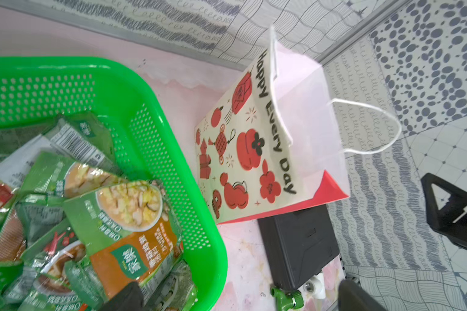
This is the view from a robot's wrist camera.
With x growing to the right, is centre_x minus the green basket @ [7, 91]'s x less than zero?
no
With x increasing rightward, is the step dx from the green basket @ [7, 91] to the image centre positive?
yes
